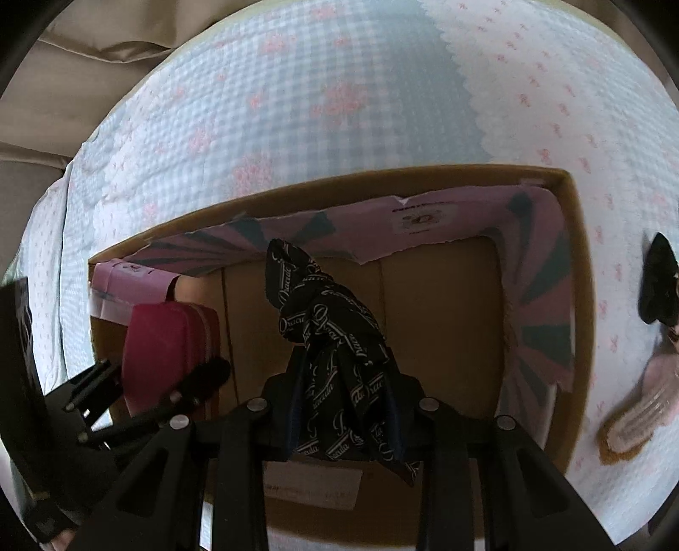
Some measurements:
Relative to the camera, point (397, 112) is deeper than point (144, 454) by 11 cm.
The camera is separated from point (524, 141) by 13 cm.
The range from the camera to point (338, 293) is 12 cm.
